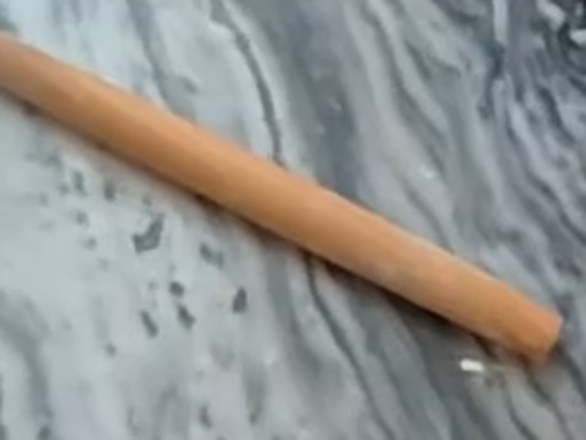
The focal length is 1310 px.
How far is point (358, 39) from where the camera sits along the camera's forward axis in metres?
0.596

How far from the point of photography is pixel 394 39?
59.6 cm

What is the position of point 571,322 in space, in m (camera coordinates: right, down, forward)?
(0.114, 0.042, 0.539)

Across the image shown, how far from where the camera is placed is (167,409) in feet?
1.712

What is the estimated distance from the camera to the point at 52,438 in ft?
1.706

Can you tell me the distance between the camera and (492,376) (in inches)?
20.76

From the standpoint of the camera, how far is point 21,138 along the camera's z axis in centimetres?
57.8

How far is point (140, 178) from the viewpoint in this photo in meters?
0.566

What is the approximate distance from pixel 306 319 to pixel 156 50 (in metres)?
0.149

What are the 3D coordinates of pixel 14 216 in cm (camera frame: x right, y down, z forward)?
(-12.0, -0.1, 56.2)

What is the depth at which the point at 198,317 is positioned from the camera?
54.0 centimetres

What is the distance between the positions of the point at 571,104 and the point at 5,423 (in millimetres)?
280

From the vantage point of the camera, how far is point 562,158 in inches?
22.49

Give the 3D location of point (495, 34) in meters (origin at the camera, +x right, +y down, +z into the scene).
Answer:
(0.092, -0.085, 0.598)

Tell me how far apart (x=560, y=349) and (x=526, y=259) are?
4.2 centimetres

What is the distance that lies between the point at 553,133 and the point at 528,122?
1.2 cm
